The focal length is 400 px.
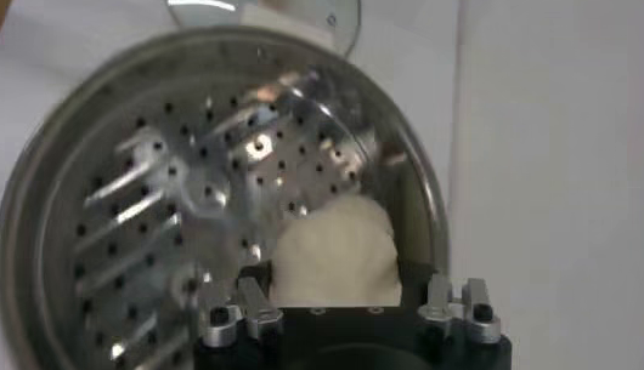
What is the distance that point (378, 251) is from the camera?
23.9 cm

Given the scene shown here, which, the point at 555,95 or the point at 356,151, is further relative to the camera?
the point at 555,95

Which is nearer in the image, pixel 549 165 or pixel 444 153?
pixel 549 165

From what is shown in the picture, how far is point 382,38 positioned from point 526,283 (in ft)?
1.32

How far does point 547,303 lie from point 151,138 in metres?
0.46

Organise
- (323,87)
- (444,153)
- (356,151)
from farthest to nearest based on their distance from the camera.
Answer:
1. (444,153)
2. (356,151)
3. (323,87)

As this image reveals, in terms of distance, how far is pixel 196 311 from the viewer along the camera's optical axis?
301mm

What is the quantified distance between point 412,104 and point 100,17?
0.43m

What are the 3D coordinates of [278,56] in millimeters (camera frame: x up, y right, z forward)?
(99, -33, 305)

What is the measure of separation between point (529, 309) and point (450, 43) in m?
0.44

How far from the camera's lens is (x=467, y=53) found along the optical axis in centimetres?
67.1

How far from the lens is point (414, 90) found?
624mm

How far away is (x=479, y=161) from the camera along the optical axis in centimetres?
60.1

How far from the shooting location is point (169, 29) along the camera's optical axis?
48.8 cm

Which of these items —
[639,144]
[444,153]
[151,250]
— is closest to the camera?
[151,250]

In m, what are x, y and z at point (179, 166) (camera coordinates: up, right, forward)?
(0.015, -0.114, 0.319)

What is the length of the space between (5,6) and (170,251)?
3.866 feet

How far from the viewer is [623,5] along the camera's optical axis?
0.46 meters

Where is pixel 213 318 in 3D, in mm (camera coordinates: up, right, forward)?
(-51, -42, 153)

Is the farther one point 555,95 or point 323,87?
point 555,95

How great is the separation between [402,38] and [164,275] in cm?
51.5

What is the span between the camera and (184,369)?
290 mm

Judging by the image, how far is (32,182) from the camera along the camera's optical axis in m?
0.22
